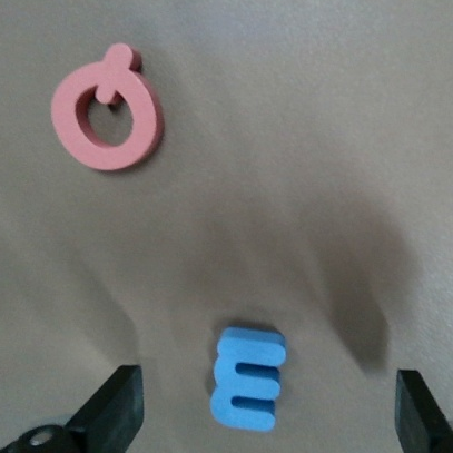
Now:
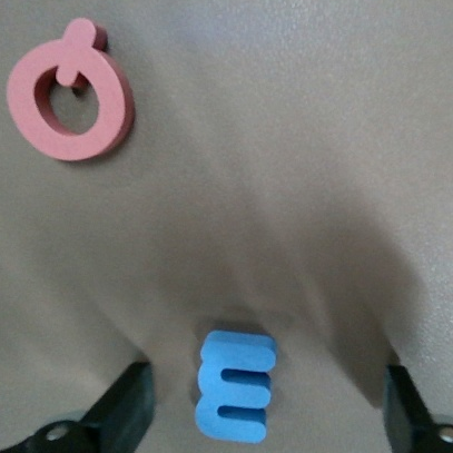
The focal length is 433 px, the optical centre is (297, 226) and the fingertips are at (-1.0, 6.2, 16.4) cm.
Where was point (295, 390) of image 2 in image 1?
[302, 384]
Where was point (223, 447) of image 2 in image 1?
[234, 435]
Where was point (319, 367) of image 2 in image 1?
[325, 364]
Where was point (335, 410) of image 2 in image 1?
[339, 403]
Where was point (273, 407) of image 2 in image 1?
[281, 399]
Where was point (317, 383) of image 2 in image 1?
[323, 378]
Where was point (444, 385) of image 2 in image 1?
[440, 384]
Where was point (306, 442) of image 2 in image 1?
[311, 432]
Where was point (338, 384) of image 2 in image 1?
[343, 380]
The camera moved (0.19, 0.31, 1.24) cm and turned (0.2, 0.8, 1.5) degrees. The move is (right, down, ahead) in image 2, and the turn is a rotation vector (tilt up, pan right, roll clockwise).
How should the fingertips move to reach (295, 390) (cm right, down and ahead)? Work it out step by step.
Same point in image 1: (302, 384)
Lens distortion: small
Without the rotation = (302, 384) rotated by (-0.2, -0.8, -1.5) degrees = (300, 386)
Parallax in x = 300 − 295 = 5 px, too small to triangulate
Estimated depth ≈ 14.9 cm
Right of the camera = (x − centre x) × depth ÷ focal length = (295 − 297) × 14.9 ÷ 433 = -0.1 cm
Down from the camera = (y − centre y) × depth ÷ focal length = (390 − 226) × 14.9 ÷ 433 = 5.6 cm
From the fingertips = (right, down, depth) − fingertips = (-0.1, 5.6, 14.9) − (-1.0, 6.2, 16.4) = (0.9, -0.6, -1.5) cm
Would the fingertips close on that exact spot? yes
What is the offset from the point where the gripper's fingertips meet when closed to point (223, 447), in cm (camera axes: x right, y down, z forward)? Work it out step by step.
Same point in image 1: (234, 435)
Lens distortion: small
Without the rotation = (234, 435) rotated by (-0.2, -0.8, -1.5) degrees = (233, 439)
Parallax in x = 233 − 223 = 10 px
Pixels from centre = 233 − 297 = -64 px
Depth = (focal length × move right − pixels from centre × move ahead) ÷ parallax = (433 × 0.19 − (-64) × 1.24) ÷ 10 = (82.27 − (-79.36)) ÷ 10 = 161.63 ÷ 10 = 16.2 cm
Right of the camera = (x − centre x) × depth ÷ focal length = (223 − 297) × 16.2 ÷ 433 = -2.8 cm
Down from the camera = (y − centre y) × depth ÷ focal length = (447 − 226) × 16.2 ÷ 433 = 8.3 cm
From the fingertips = (right, down, depth) − fingertips = (-2.8, 8.3, 16.2) − (-1.0, 6.2, 16.4) = (-1.8, 2.1, -0.2) cm
Would the fingertips close on that exact spot? no
